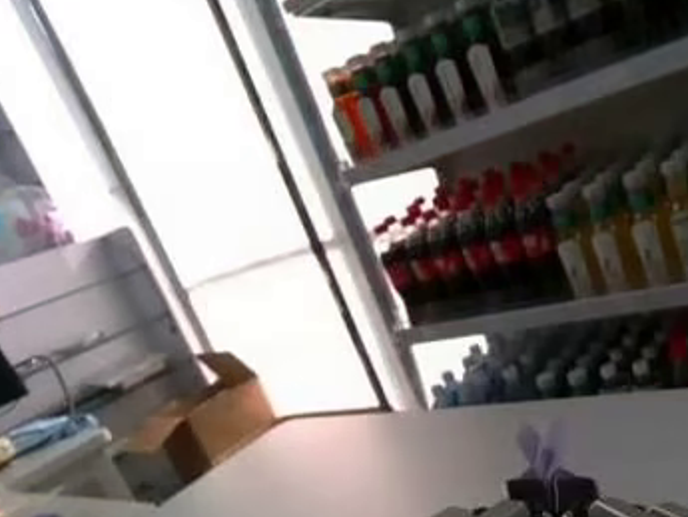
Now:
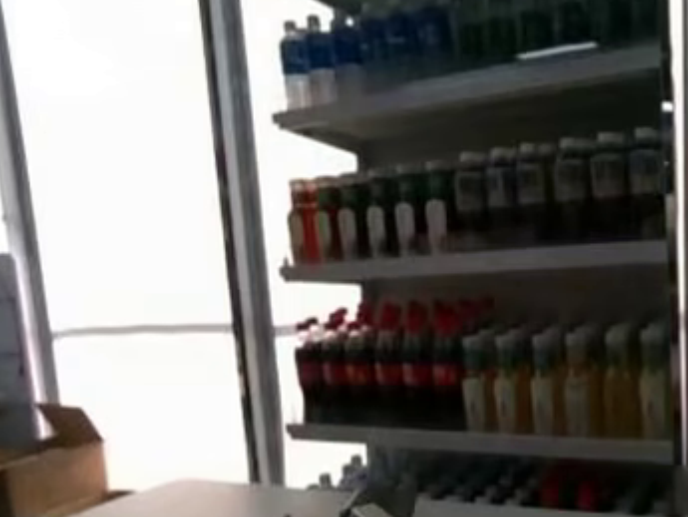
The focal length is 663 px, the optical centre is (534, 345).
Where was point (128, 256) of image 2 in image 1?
[221, 198]
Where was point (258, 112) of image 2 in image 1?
[279, 6]
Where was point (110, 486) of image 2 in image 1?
[276, 413]
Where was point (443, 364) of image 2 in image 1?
[532, 232]
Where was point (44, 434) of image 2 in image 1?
[211, 380]
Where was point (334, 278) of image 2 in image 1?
[400, 168]
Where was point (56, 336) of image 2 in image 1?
[190, 290]
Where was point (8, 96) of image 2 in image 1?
[68, 71]
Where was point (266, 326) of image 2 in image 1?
[354, 234]
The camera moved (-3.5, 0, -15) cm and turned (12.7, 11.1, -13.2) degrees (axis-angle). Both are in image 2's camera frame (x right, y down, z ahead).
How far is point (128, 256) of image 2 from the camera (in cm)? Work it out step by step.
In image 1: (221, 198)
Lens distortion: small
Without the rotation = (221, 198) rotated by (-12.7, -11.1, 13.2) degrees = (93, 251)
Disparity in x = 93 - 128 = -35 px
Pixels from centre = 93 - 534 = -441 px
Depth = (focal length × move right - pixels from centre × move ahead) / disparity = (663 × (-3.5) - (-441) × (-15)) / (-35) = (-2320.5 - 6615) / (-35) = -8935.5 / (-35) = 255.3 cm
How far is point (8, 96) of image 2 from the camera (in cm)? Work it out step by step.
In image 1: (68, 71)
Lens distortion: small
Without the rotation = (68, 71) rotated by (-12.7, -11.1, 13.2) degrees = (-31, 83)
Disparity in x = -31 - 8 = -39 px
Pixels from centre = -31 - 534 = -565 px
Depth = (focal length × move right - pixels from centre × move ahead) / disparity = (663 × (-3.5) - (-565) × (-15)) / (-39) = (-2320.5 - 8475) / (-39) = -10795.5 / (-39) = 276.8 cm
